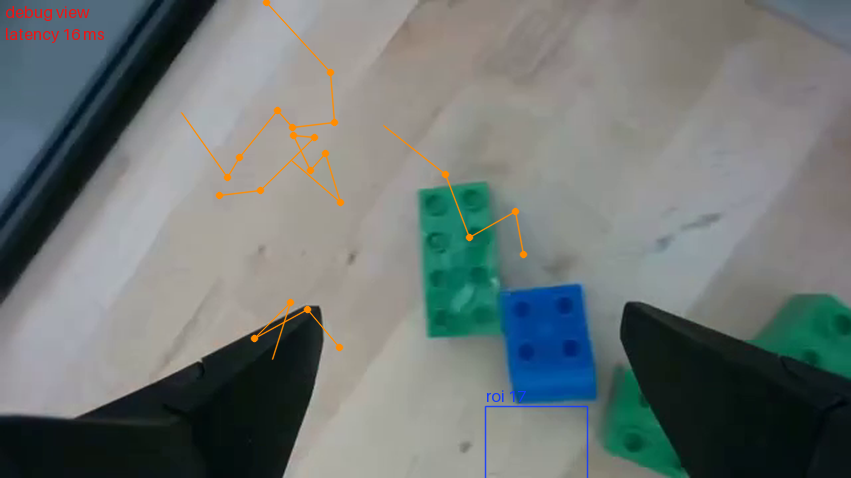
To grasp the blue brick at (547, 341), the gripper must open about 0.031 m.
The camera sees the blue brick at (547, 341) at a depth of 0.162 m.
